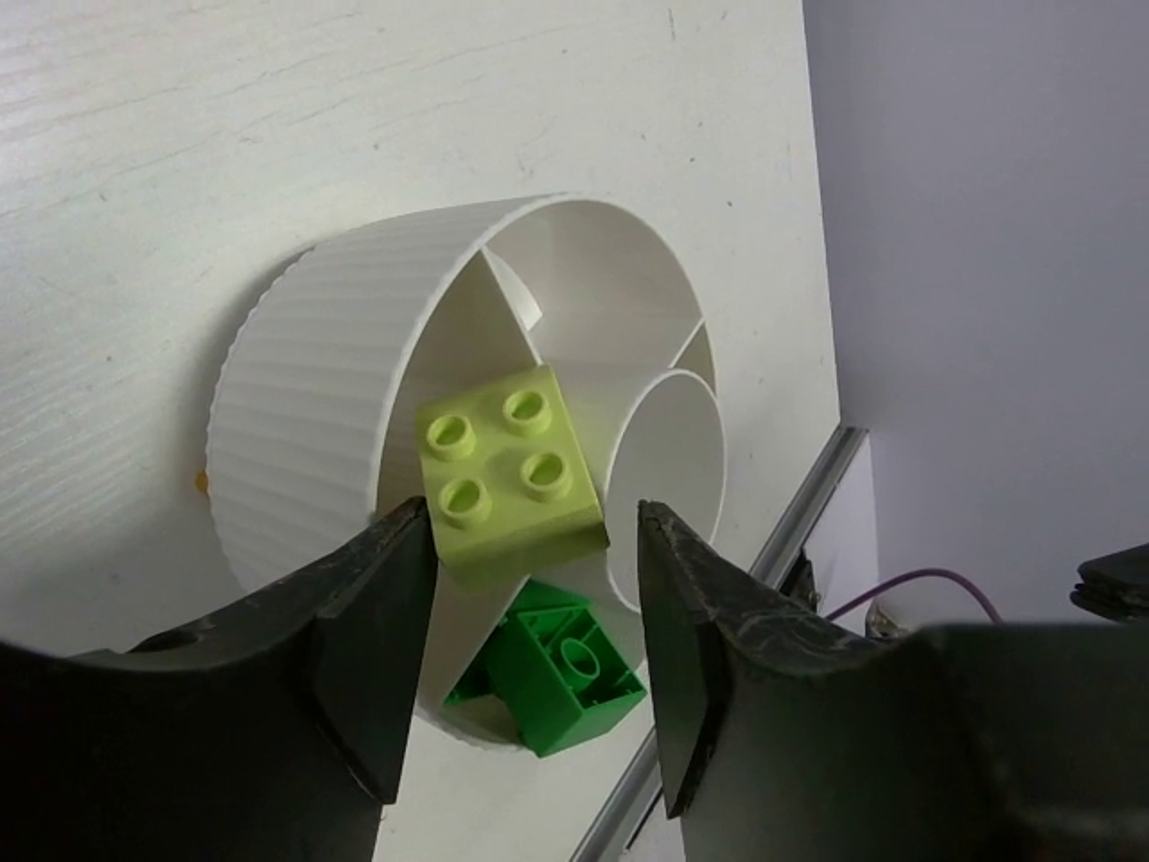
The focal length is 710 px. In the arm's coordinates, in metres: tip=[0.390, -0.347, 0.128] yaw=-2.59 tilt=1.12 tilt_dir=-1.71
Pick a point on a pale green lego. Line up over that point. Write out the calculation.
Pale green lego: pixel (508, 473)
Where the gripper would land: (535, 517)
Offset right in the picture ≈ -0.011 m
Offset up in the picture ≈ 0.011 m
Picture right, in the arm's axes = (cos(yaw), sin(yaw)) = (cos(-2.59), sin(-2.59)) = (-0.852, -0.524)
Picture up, in the arm's axes = (-sin(yaw), cos(yaw)) = (0.524, -0.852)
Move = offset right × picture right + offset up × picture up = -0.011 × (-0.852, -0.524) + 0.011 × (0.524, -0.852) = (0.015, -0.004) m
New position = tip + move = (0.390, -0.347) + (0.015, -0.004) = (0.405, -0.351) m
Distance to move = √(0.015² + (-0.004)²) = 0.016 m
Lined up already (within 0.02 m)? 0.016 < 0.02, so yes
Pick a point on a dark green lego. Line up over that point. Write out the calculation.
Dark green lego: pixel (550, 668)
Where the gripper would land: (535, 517)
Offset right in the picture ≈ 0.017 m
Offset up in the picture ≈ -0.043 m
Picture right, in the arm's axes = (cos(yaw), sin(yaw)) = (cos(-2.59), sin(-2.59)) = (-0.852, -0.524)
Picture up, in the arm's axes = (-sin(yaw), cos(yaw)) = (0.524, -0.852)
Move = offset right × picture right + offset up × picture up = 0.017 × (-0.852, -0.524) + (-0.043) × (0.524, -0.852) = (-0.037, 0.028) m
New position = tip + move = (0.390, -0.347) + (-0.037, 0.028) = (0.353, -0.319) m
Distance to move = √((-0.037)² + 0.028²) = 0.046 m
Lined up already (within 0.02 m)? 0.046 ≥ 0.02, so no
